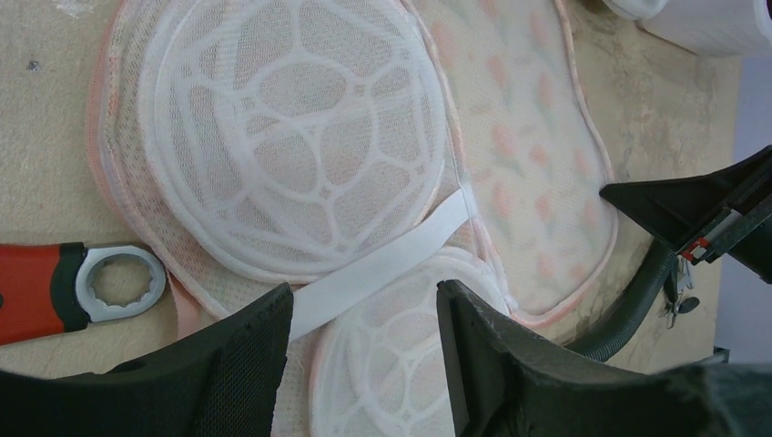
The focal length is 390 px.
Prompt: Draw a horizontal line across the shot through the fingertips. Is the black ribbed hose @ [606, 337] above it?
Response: No.

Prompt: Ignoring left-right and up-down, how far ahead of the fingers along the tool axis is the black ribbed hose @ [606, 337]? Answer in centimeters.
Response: Close to 8.2 centimeters.

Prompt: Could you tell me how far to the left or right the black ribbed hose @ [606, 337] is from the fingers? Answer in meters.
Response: Just about 0.207 meters right.

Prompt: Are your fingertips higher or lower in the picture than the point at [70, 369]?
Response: The fingertips are higher in the picture.

